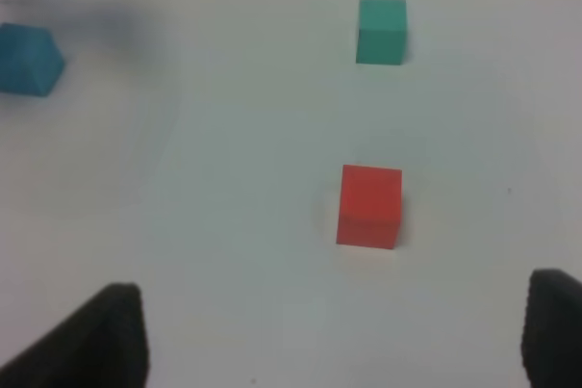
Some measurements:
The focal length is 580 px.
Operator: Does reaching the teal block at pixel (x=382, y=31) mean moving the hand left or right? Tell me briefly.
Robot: Horizontally, the teal block at pixel (x=382, y=31) is offset from the gripper to the right.
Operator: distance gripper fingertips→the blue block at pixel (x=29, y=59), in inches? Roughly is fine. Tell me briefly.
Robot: Straight-line range from the fingertips to the blue block at pixel (x=29, y=59): 16 inches.
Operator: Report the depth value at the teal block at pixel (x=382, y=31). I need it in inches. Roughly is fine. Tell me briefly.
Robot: In this image, the depth of the teal block at pixel (x=382, y=31) is roughly 19 inches.
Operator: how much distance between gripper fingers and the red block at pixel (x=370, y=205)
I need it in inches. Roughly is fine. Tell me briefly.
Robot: The red block at pixel (x=370, y=205) is located 10 inches from the end effector's fingertips.
